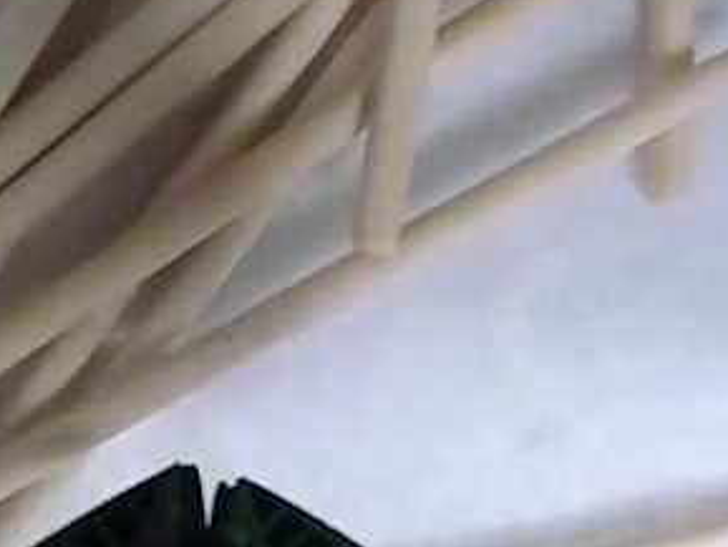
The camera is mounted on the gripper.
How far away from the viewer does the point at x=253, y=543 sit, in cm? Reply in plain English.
From where the picture was taken, the point at x=253, y=543 is about 11.8 centimetres away.
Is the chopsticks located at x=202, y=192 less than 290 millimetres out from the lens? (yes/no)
yes
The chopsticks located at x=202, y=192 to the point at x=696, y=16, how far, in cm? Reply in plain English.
The Euclidean distance from the chopsticks located at x=202, y=192 to the point at x=696, y=16 measures 7.0 centimetres.
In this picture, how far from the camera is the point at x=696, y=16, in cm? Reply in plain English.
The point at x=696, y=16 lies at roughly 15.6 centimetres from the camera.
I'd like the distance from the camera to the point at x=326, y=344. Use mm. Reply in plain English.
Relative to the camera, the point at x=326, y=344 sits at a depth of 147 millimetres.
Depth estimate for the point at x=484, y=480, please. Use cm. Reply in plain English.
The depth of the point at x=484, y=480 is 15.4 centimetres.
